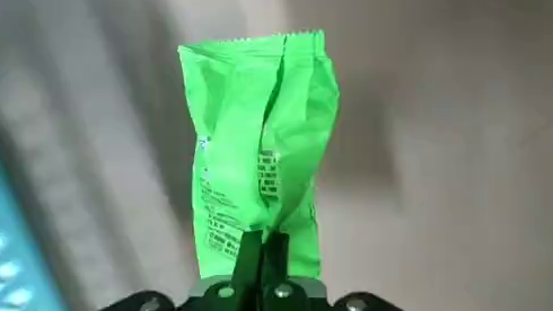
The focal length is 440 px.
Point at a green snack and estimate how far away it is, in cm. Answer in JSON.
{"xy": [261, 94], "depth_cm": 14.2}
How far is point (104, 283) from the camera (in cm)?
29.1
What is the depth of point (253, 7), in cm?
21.1
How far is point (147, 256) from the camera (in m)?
0.28
